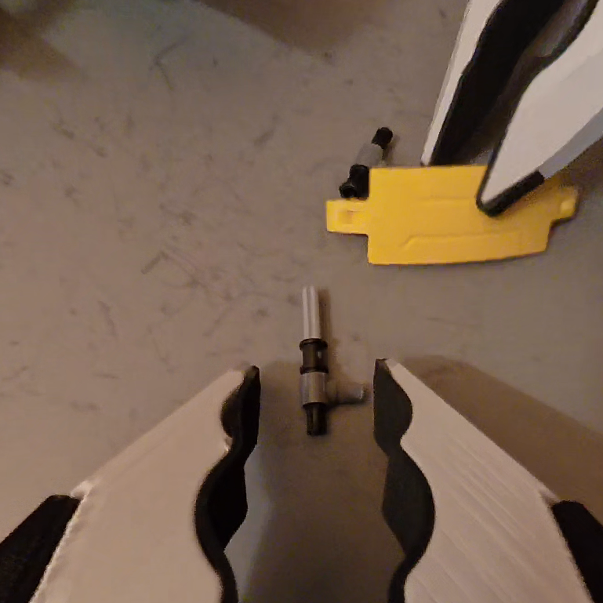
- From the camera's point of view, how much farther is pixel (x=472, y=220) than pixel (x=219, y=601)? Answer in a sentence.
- Pixel (x=472, y=220) is more remote from the camera than pixel (x=219, y=601) by 10.6 cm.
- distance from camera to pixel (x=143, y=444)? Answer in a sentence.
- Seen from the camera, pixel (x=143, y=444) lies at a depth of 10.5 cm.
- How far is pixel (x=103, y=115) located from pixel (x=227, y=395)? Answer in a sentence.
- Pixel (x=103, y=115) and pixel (x=227, y=395) sit about 10.7 cm from each other.
